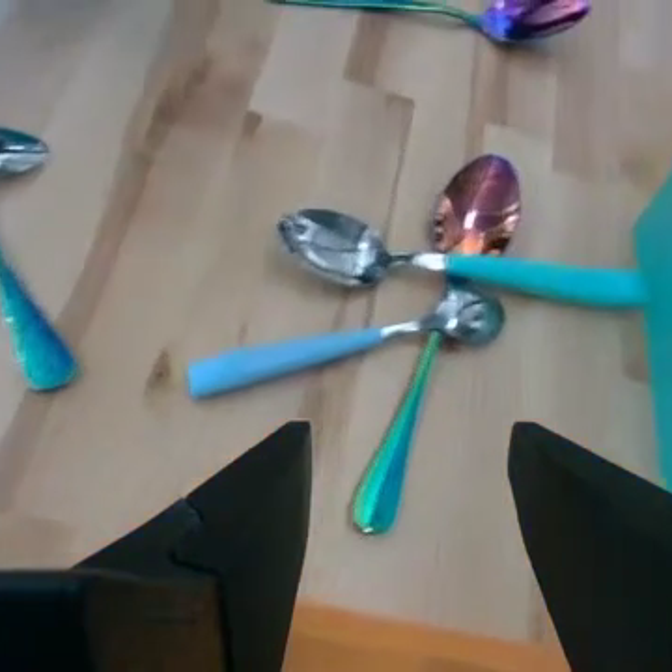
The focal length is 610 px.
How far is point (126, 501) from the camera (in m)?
0.233
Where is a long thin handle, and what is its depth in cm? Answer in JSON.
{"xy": [43, 355], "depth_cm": 24.5}
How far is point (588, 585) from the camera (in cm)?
7.8
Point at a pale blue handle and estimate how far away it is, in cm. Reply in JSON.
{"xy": [254, 364], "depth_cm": 25.6}
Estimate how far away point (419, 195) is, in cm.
32.3
